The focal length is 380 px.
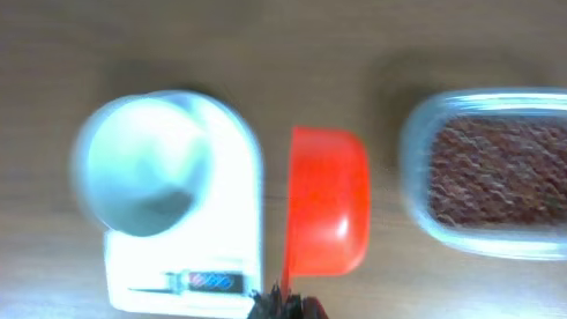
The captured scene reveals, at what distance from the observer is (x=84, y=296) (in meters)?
0.417

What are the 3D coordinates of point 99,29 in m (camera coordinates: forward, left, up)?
(0.431, 0.205, 0.145)

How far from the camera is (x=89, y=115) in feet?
1.400

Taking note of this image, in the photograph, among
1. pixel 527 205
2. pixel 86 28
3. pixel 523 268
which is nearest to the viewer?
pixel 527 205

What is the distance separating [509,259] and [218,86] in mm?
332

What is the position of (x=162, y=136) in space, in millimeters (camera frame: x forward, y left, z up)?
(362, 115, 21)

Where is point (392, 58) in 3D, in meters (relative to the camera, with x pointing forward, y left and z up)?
(0.367, -0.106, 0.098)

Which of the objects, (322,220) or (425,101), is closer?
(322,220)

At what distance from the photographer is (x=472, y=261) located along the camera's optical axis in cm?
34.3

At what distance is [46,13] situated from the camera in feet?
1.464

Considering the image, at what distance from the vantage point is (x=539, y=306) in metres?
0.330

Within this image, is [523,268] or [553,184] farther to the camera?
[523,268]

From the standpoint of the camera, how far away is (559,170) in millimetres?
298

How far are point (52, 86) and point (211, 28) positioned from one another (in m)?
0.199

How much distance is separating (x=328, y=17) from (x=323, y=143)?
0.287m

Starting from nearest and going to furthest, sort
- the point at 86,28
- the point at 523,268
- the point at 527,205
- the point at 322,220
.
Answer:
the point at 322,220, the point at 527,205, the point at 523,268, the point at 86,28

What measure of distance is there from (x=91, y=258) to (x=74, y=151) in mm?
121

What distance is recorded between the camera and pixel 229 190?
0.359 meters

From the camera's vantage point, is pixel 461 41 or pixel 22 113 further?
pixel 22 113

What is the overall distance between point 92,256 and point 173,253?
11.1cm

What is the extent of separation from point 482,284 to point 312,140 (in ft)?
0.981

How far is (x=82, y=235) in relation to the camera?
0.421m

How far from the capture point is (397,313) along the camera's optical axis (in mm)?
353
